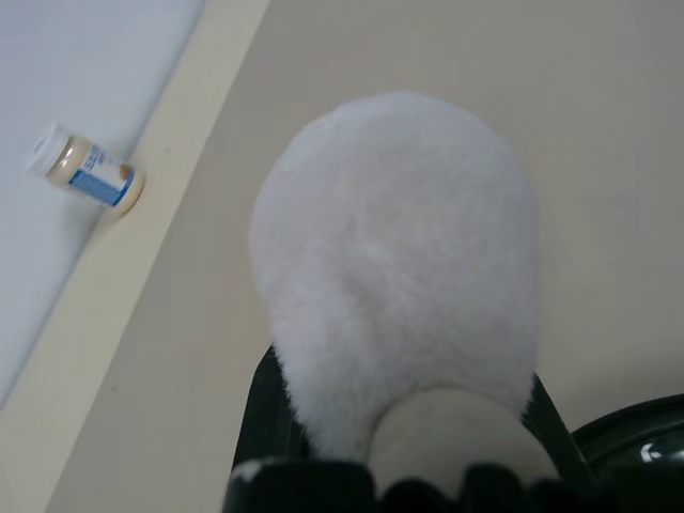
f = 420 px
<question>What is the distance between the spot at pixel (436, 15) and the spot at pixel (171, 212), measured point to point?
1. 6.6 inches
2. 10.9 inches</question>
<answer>2</answer>
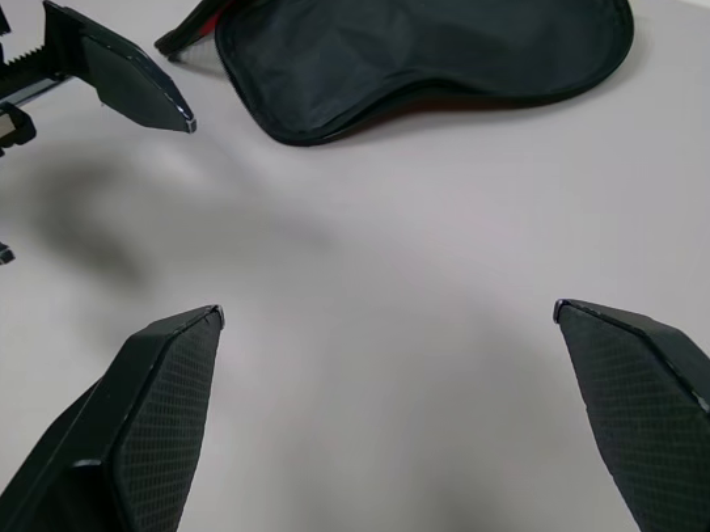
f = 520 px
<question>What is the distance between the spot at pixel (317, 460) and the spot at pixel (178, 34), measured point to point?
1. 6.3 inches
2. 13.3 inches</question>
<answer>2</answer>
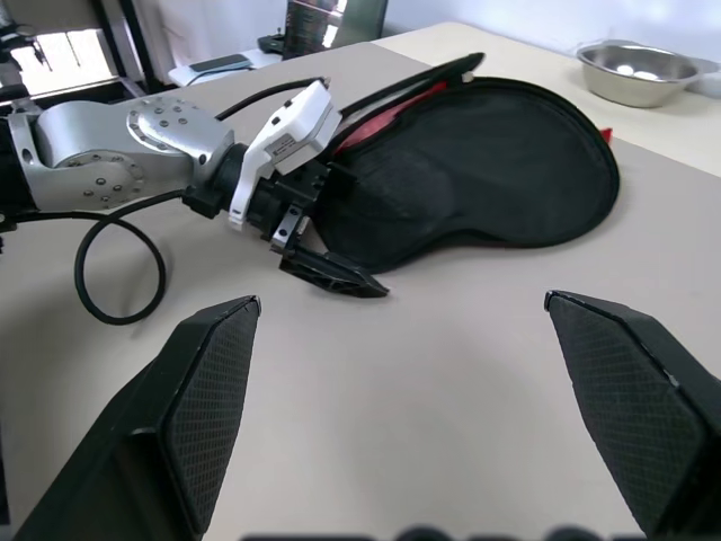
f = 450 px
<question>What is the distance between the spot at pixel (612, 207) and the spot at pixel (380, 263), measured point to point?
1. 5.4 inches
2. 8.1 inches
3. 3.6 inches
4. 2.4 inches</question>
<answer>2</answer>
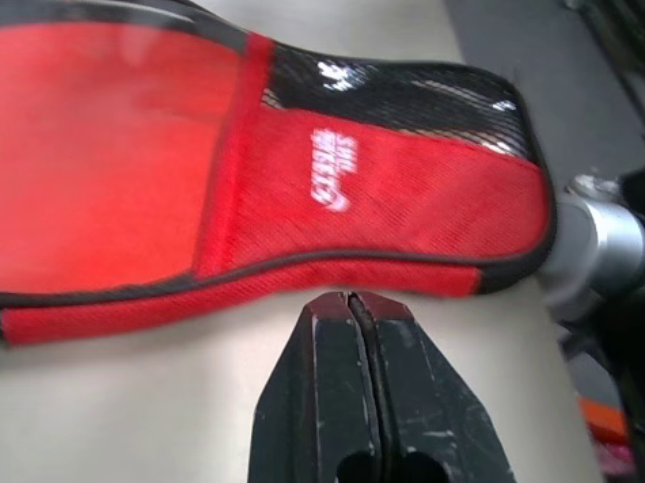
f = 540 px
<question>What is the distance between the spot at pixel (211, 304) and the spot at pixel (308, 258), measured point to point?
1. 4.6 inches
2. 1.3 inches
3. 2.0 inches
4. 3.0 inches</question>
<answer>2</answer>
